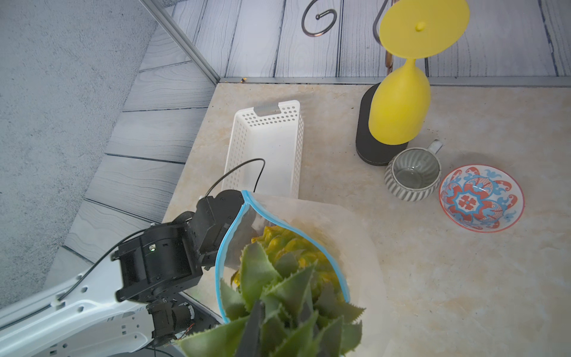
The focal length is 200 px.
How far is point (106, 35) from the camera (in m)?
0.687
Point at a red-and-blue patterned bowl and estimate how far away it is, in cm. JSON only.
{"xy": [482, 202], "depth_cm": 36.3}
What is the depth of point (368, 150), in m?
0.488
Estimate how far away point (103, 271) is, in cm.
23.1
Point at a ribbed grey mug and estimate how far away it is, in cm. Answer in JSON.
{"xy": [413, 175], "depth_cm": 41.5}
